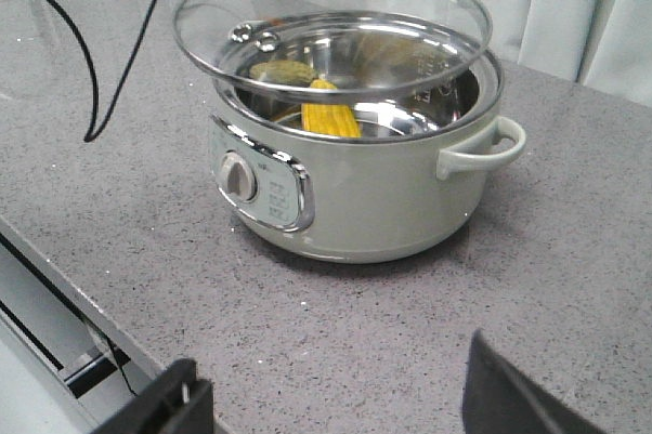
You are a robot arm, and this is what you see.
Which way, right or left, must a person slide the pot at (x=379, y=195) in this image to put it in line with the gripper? left
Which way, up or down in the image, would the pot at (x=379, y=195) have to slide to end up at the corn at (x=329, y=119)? up
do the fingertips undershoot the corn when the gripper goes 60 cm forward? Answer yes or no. no
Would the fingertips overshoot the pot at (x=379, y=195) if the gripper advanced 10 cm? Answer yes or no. no
